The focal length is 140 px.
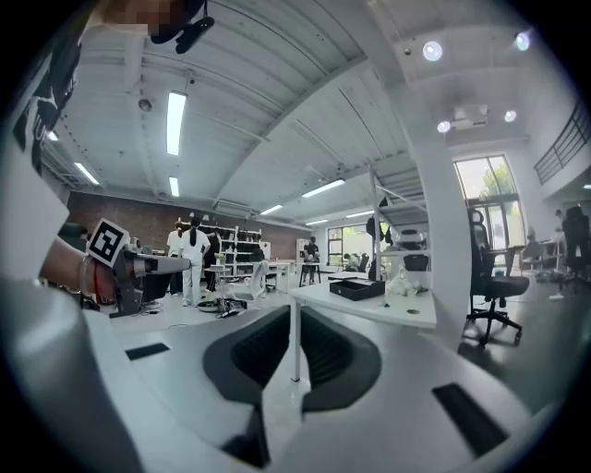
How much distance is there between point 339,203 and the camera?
5109 millimetres

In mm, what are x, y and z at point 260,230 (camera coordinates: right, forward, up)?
(-1588, 5707, 292)

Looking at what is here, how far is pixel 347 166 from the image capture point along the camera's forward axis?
286.7cm

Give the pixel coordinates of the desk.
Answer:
[388, 312]

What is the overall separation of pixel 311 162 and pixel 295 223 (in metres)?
3.109

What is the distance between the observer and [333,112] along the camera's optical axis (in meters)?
1.567

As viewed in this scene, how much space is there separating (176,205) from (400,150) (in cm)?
666.8

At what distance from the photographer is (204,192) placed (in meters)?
3.912

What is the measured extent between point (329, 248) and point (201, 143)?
5.396 meters

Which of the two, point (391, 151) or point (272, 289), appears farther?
point (272, 289)

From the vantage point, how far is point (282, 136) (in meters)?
2.080

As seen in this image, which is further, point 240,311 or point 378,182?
point 240,311

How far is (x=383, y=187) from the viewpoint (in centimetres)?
118.7

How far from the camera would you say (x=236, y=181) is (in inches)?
138.00

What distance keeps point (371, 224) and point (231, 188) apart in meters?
4.014

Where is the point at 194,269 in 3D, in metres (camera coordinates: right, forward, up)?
(-1.876, 2.122, -0.574)

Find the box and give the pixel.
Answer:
(357, 288)

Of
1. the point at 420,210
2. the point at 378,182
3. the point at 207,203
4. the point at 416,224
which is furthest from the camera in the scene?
the point at 207,203

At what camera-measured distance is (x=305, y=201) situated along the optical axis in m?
5.022
